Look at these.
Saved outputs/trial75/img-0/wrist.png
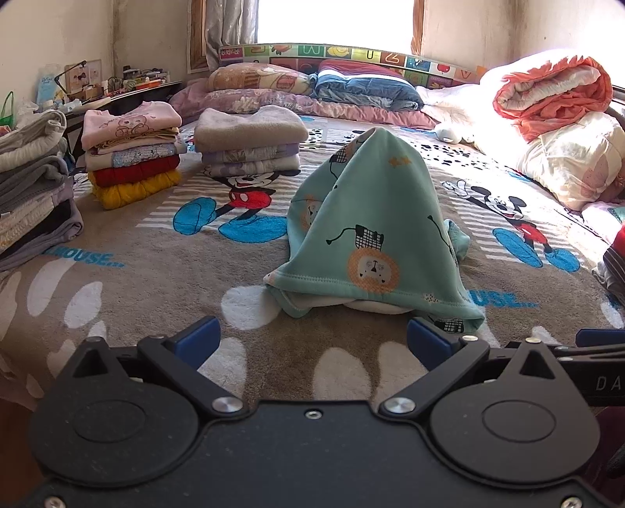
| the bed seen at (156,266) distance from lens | 36.4 cm |
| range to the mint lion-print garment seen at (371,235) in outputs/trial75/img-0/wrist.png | 32.5 cm |
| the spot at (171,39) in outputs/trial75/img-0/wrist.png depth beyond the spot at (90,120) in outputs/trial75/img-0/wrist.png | 106.9 cm |
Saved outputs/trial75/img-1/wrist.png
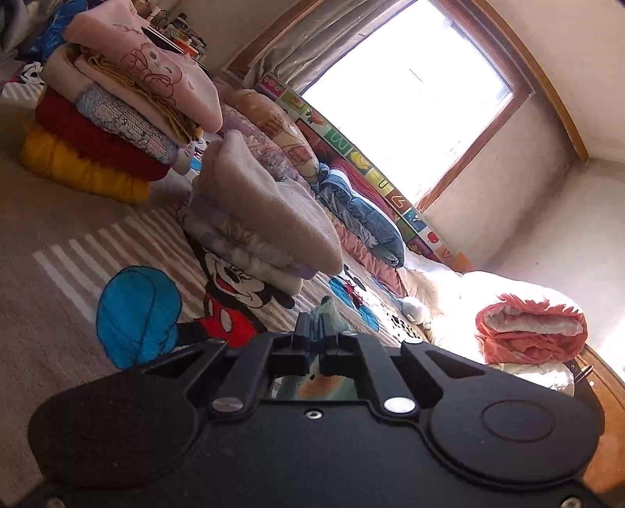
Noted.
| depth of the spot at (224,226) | 38.0 cm |
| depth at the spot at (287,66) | 142.8 cm |
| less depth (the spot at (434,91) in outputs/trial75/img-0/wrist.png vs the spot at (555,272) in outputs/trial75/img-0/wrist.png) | the spot at (555,272) in outputs/trial75/img-0/wrist.png |
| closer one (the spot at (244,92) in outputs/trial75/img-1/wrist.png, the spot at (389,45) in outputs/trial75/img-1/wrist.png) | the spot at (244,92) in outputs/trial75/img-1/wrist.png |
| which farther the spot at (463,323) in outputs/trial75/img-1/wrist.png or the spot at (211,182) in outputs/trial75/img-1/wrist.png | the spot at (463,323) in outputs/trial75/img-1/wrist.png |
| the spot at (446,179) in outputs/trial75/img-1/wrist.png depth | 174.2 cm |
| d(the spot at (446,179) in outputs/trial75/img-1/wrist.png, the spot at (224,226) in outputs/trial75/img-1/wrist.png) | 174.4 cm |
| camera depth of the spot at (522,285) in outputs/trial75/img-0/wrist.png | 36.5 cm |
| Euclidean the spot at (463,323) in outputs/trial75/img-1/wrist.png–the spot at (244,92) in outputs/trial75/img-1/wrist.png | 145.8 cm |
